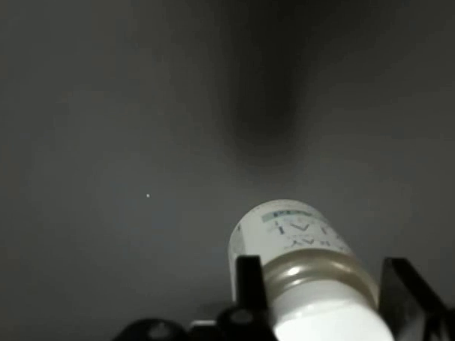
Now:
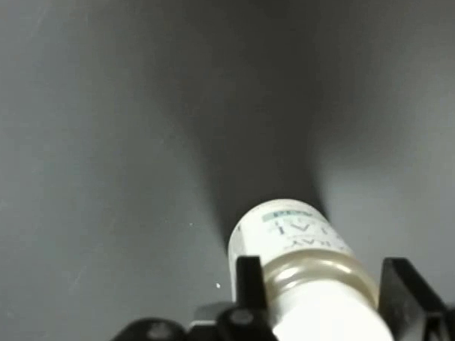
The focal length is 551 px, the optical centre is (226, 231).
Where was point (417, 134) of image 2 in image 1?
[301, 121]
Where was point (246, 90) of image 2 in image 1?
[194, 64]
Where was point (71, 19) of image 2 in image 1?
out of view
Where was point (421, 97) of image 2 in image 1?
[308, 97]
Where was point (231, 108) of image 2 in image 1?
[181, 73]
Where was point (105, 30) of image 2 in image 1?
out of view
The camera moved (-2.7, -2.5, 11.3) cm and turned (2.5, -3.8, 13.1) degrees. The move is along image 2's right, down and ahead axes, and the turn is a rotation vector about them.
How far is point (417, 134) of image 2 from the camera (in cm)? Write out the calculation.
In image 1: (301, 121)
Lens distortion: small
Without the rotation = (301, 121) rotated by (-2.5, 3.8, -13.1) degrees = (313, 126)
Shift in x = 313 − 417 = -104 px
Pixels from centre = 313 − 226 = 87 px
Depth = (focal length × move right − pixels from centre × move ahead) ÷ shift = (551 × (-2.7) − 87 × 11.3) ÷ (-104) = (-1487.7 − 983.1) ÷ (-104) = -2470.8 ÷ (-104) = 23.8 cm
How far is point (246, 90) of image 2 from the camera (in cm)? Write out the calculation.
In image 1: (194, 64)
Lens distortion: small
Without the rotation = (194, 64) rotated by (-2.5, 3.8, -13.1) degrees = (197, 98)
Shift in x = 197 − 246 = -49 px
Pixels from centre = 197 − 226 = -29 px
Depth = (focal length × move right − pixels from centre × move ahead) ÷ shift = (551 × (-2.7) − (-29) × 11.3) ÷ (-49) = (-1487.7 − (-327.7)) ÷ (-49) = -1160 ÷ (-49) = 23.7 cm
